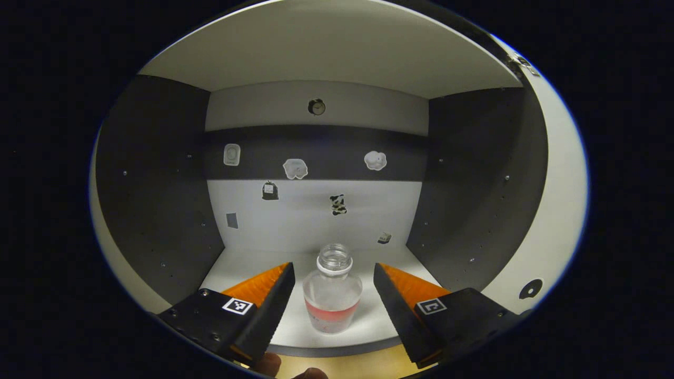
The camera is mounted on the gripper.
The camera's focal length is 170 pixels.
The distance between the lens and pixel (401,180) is 13.4 in.
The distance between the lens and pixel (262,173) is 12.2 in.
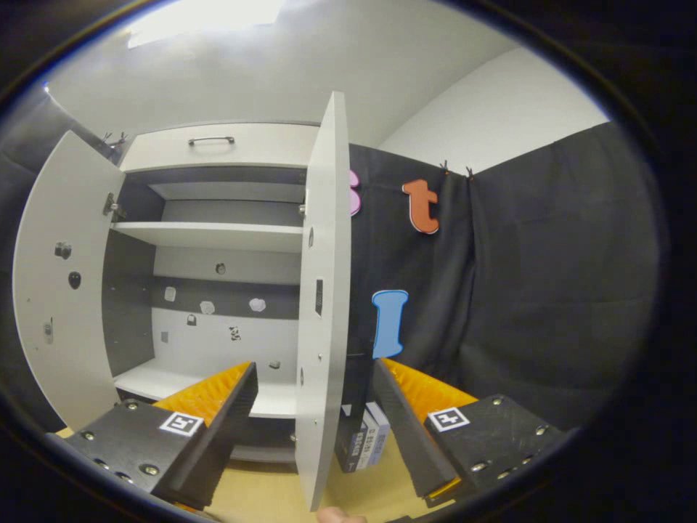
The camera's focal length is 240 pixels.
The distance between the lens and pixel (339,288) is 8.2 in.
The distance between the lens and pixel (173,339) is 21.9 in.
